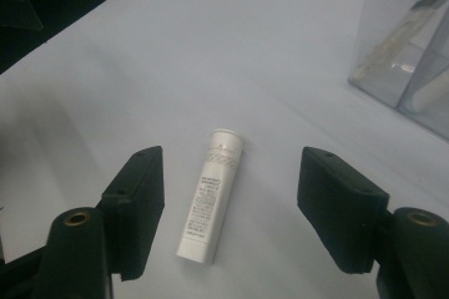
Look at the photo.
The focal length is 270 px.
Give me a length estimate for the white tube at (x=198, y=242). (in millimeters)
88 millimeters

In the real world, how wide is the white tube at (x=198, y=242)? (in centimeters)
2.1 centimeters

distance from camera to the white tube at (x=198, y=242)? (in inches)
6.5 inches

